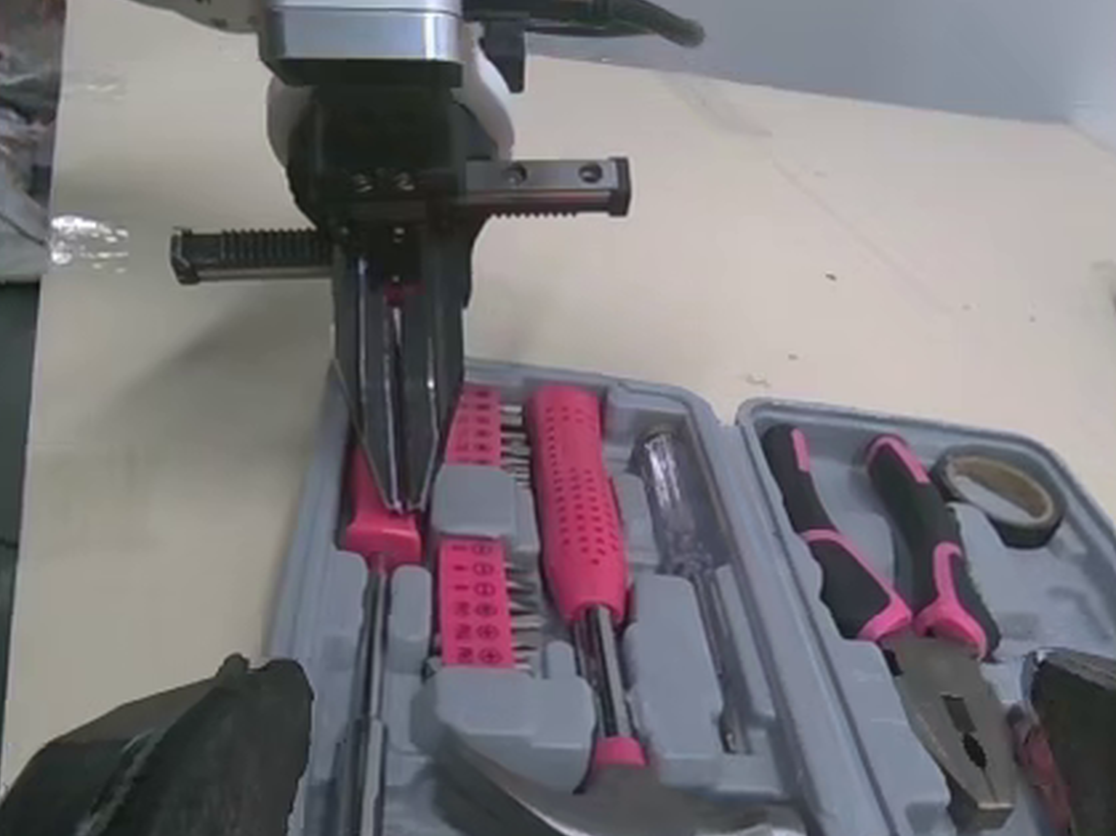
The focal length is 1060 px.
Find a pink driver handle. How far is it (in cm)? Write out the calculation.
Location: (581, 525)
Endpoints: (539, 510), (615, 500)
Size in the image = √((615 − 539)² + (510 − 500)²) = 77 px
True size ≈ 2.1 cm
Distance = focal length × true size ÷ size in the image = 1060 × 2.1 ÷ 77 = 28.9 cm
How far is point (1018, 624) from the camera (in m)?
0.301
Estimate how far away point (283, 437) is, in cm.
30.9
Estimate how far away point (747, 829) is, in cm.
21.5
